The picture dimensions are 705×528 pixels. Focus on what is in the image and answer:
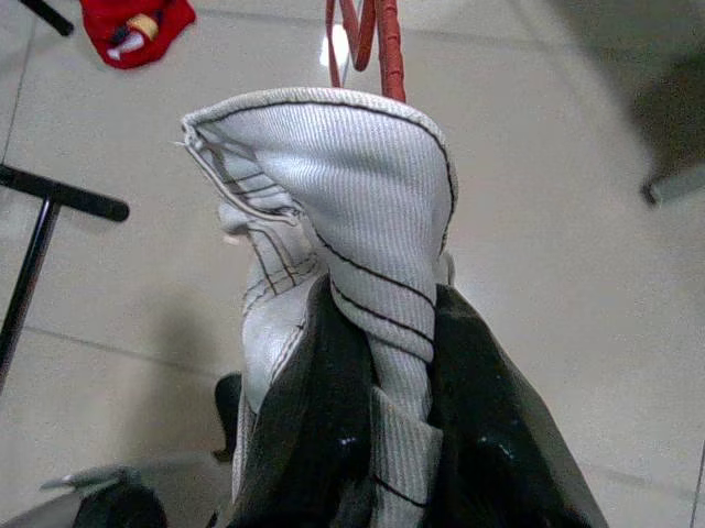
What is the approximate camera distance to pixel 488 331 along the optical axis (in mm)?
69

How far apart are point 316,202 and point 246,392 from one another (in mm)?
63

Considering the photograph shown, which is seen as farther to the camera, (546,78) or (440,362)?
(546,78)

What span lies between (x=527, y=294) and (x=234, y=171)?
0.606 metres

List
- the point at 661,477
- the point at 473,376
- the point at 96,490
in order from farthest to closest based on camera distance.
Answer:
the point at 661,477
the point at 96,490
the point at 473,376

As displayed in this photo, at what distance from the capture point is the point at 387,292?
63 mm

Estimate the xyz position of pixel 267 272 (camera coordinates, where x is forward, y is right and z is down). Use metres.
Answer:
(0.122, -0.024, 0.004)

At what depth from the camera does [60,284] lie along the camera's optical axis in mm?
722

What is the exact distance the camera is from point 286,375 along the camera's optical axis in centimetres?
6.2

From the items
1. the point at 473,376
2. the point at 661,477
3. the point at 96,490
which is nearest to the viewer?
the point at 473,376

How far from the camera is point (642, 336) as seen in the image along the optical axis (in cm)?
62.4

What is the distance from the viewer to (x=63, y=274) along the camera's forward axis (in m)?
0.722

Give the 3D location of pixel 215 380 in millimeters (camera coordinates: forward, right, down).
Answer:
(680, -212, 188)

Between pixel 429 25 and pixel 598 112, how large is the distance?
0.279m

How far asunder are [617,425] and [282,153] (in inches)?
27.94

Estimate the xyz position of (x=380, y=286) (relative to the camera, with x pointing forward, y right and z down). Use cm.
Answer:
(6.3, 0.4, 0.4)

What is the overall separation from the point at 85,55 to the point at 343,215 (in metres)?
0.867

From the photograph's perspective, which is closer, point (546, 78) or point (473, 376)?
point (473, 376)

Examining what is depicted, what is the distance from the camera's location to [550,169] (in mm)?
650

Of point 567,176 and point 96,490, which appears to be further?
point 567,176

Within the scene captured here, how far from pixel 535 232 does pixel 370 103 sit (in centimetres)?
64.1

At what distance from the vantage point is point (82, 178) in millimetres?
721

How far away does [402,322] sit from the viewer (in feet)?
0.208
